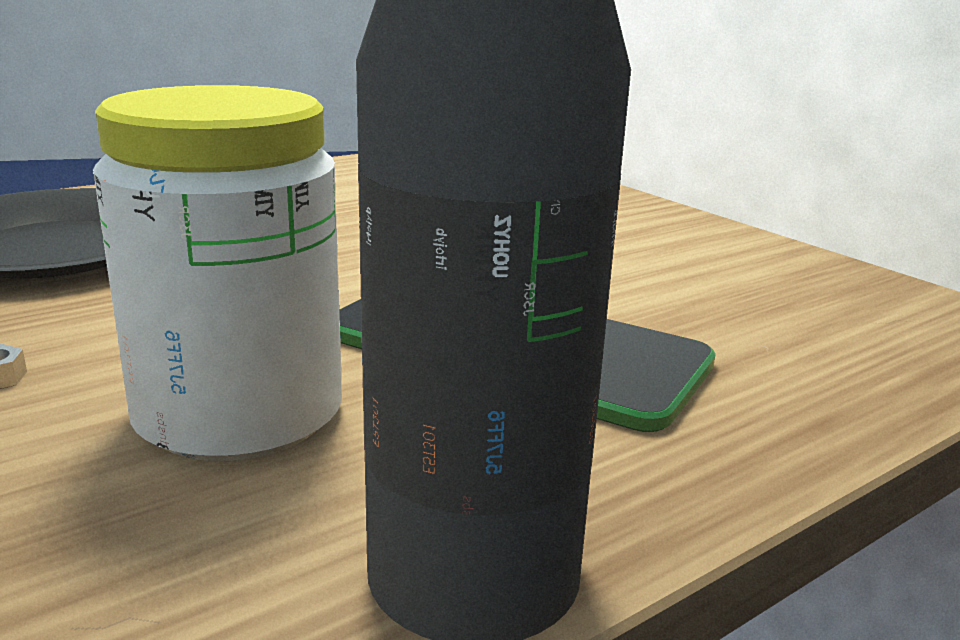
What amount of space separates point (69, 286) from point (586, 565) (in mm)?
307

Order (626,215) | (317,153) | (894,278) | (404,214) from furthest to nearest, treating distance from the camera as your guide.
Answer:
(626,215)
(894,278)
(317,153)
(404,214)

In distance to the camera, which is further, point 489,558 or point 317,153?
point 317,153

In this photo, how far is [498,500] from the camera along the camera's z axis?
0.20m

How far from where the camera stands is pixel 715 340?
395mm

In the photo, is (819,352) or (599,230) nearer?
(599,230)

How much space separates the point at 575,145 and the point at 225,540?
0.518 ft

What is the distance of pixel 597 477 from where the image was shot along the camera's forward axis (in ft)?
0.95

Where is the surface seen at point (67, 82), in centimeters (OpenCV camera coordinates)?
(-159.9, -92.1, 336.1)

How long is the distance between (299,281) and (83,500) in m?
0.10

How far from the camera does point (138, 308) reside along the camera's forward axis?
0.877 ft

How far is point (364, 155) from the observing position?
0.19m

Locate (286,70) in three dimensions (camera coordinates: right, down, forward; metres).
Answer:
(-0.797, -1.027, 3.569)

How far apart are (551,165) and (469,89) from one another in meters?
0.02

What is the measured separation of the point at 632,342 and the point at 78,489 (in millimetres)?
219

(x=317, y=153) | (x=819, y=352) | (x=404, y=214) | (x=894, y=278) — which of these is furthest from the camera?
(x=894, y=278)

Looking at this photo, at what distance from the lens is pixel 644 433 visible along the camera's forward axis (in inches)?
12.48

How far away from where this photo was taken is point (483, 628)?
0.707ft

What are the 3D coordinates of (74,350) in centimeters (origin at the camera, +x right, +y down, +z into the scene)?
(-17.0, 1.3, 36.3)

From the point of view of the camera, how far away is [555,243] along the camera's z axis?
0.18 meters

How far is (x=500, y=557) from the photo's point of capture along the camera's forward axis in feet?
0.68

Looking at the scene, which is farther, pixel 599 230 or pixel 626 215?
pixel 626 215

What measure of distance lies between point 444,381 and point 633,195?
0.46 meters
